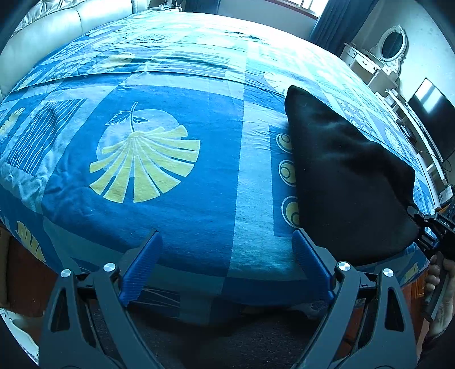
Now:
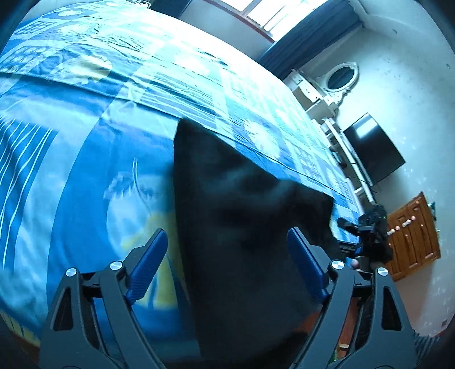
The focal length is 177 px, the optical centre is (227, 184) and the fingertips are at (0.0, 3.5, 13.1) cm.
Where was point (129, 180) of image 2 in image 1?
[127, 114]
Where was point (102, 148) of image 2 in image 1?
[113, 100]
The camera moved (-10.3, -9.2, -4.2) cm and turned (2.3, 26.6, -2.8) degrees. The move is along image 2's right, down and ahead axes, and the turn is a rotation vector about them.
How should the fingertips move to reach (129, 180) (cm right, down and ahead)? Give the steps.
Same point in image 1: (127, 114)
Lens distortion: too large to triangulate
Estimated depth ≈ 16.1 cm
Right of the camera ≈ -10.1 cm
Down from the camera ≈ -0.5 cm
From the fingertips = (right, down, depth) - fingertips = (-10.1, -0.5, 16.1) - (0.0, 3.5, 13.1) = (-10.1, -4.0, 3.0) cm
Is that point where the fingertips would close? no
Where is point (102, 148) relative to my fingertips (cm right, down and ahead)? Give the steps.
Same point in image 1: (113, 100)
Lens distortion: too large to triangulate
Estimated depth ≈ 15.5 cm
Right of the camera ≈ -13.7 cm
Down from the camera ≈ -4.0 cm
From the fingertips = (right, down, depth) - fingertips = (-13.7, -4.0, 15.5) - (0.0, 3.5, 13.1) = (-13.7, -7.5, 2.4) cm
Is that point where the fingertips would close? no
